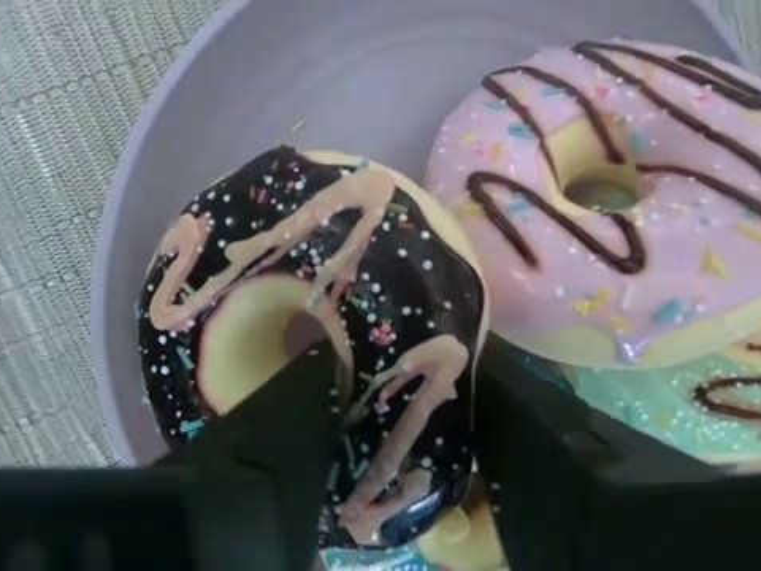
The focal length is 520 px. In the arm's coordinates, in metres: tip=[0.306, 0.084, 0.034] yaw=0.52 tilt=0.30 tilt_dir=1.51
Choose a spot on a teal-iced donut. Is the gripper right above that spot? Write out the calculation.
Teal-iced donut: pixel (738, 389)
Where the gripper would land: (405, 376)
Offset right in the image ≈ 0.079 m
Offset up in the image ≈ -0.005 m
Image right, in the arm's axes = (cos(yaw), sin(yaw)) = (cos(0.52), sin(0.52)) = (0.868, 0.497)
Image up, in the arm's axes = (-sin(yaw), cos(yaw)) = (-0.497, 0.868)
Move = offset right × image right + offset up × image up = 0.079 × (0.868, 0.497) + (-0.005) × (-0.497, 0.868) = (0.071, 0.035) m
Goal = tip + move = (0.306, 0.084) + (0.071, 0.035) = (0.377, 0.119) m
Length of the move = √(0.071² + 0.035²) = 0.079 m
Lined up (within 0.02 m)? 0.079 ≥ 0.02, so no
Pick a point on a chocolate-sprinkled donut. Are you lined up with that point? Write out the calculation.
Chocolate-sprinkled donut: pixel (309, 302)
Where the gripper would land: (405, 376)
Offset right in the image ≈ -0.020 m
Offset up in the image ≈ 0.017 m
Image right, in the arm's axes = (cos(yaw), sin(yaw)) = (cos(0.52), sin(0.52)) = (0.868, 0.497)
Image up, in the arm's axes = (-sin(yaw), cos(yaw)) = (-0.497, 0.868)
Move = offset right × image right + offset up × image up = -0.020 × (0.868, 0.497) + 0.017 × (-0.497, 0.868) = (-0.026, 0.005) m
Goal = tip + move = (0.306, 0.084) + (-0.026, 0.005) = (0.280, 0.089) m
Length of the move = √((-0.026)² + 0.005²) = 0.026 m
Lined up (within 0.02 m)? 0.026 ≥ 0.02, so no
